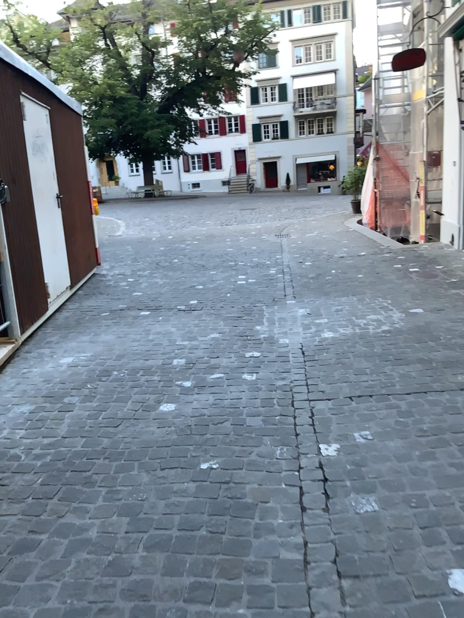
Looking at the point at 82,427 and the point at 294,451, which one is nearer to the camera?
the point at 294,451

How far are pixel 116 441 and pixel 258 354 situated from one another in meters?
1.49

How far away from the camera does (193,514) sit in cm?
207

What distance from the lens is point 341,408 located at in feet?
9.55

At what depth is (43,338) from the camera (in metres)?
4.48

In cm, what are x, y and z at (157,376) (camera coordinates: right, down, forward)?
(-51, 51, 355)

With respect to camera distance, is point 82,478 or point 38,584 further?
point 82,478

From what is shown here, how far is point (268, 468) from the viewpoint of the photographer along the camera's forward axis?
2.37 meters

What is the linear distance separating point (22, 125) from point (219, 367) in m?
2.82

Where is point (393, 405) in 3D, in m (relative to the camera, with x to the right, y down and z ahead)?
(0.90, 0.57, 2.86)

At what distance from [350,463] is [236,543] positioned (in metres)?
0.71

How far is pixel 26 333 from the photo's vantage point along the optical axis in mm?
4461

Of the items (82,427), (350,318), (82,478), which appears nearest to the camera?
(82,478)

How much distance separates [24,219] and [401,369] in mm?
3309

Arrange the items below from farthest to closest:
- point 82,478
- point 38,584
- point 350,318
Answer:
point 350,318
point 82,478
point 38,584

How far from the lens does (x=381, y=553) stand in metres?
1.78

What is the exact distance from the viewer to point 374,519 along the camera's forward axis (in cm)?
196

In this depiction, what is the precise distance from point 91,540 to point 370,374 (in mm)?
2037

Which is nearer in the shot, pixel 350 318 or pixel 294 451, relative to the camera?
pixel 294 451

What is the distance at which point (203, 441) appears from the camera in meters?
2.64

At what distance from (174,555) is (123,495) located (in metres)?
0.46

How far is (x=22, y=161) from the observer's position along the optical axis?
445 cm

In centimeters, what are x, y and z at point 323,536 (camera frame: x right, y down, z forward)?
(34, 86, 190)
